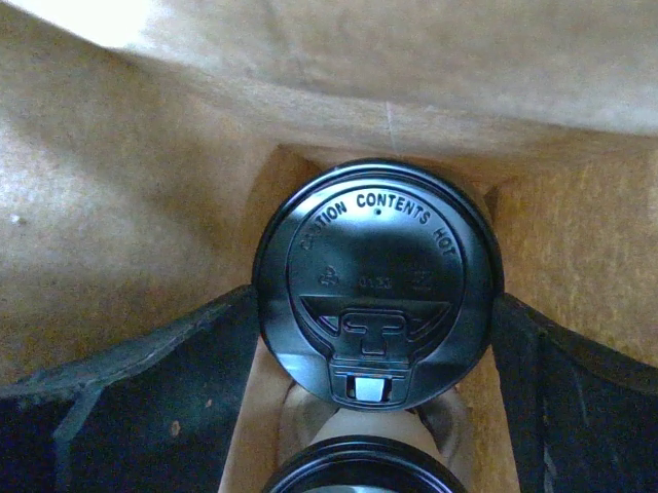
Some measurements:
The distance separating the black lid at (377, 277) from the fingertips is 1.3 cm.
